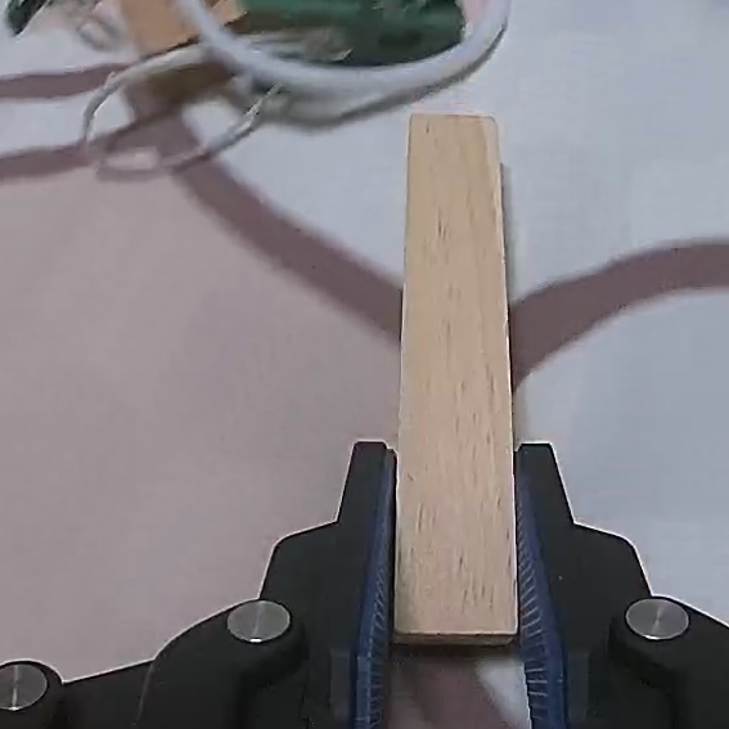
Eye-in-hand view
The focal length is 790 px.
How wide is the wooden block near (455,442) from the gripper's point of view? (in inches) Return JSON.
Answer: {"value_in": 0.6}
Need depth of the wooden block near (455,442) from the camera. (in inches) Return JSON.
Answer: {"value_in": 4.4}
